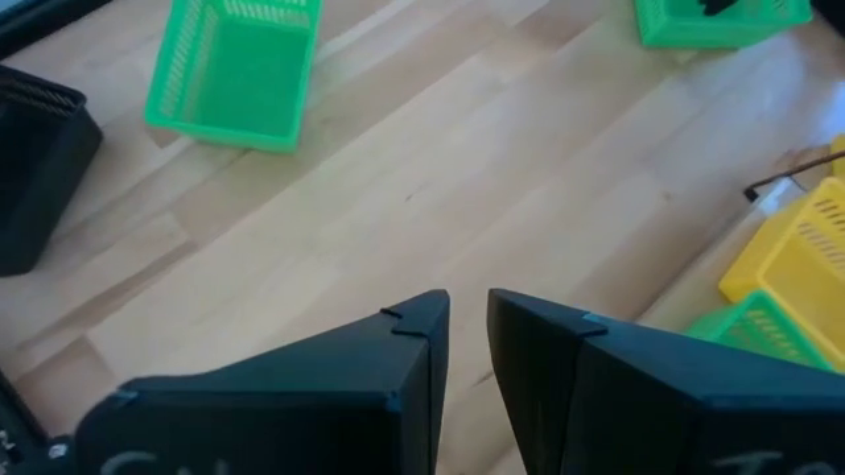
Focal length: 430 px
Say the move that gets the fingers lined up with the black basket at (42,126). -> 32.9 cm to the left and 2.5 cm up, roughly.
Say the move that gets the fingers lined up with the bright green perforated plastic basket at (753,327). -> 23.3 cm to the right and 11.3 cm down, roughly.
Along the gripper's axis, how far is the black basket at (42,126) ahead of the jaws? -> About 26.5 cm.
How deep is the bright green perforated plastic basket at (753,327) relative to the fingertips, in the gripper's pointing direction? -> About 17.9 cm along the axis.
